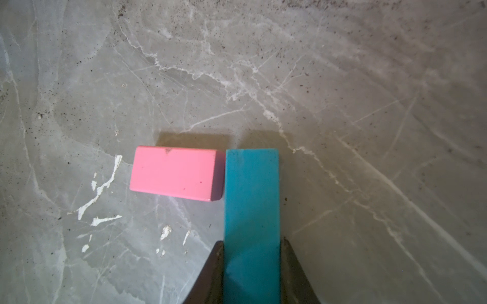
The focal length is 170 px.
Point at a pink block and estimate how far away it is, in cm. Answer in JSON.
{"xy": [175, 173], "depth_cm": 10.4}
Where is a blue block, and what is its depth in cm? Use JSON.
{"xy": [252, 211], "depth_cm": 8.5}
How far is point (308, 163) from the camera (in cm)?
10.0
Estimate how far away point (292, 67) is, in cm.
11.2
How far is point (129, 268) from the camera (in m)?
0.12
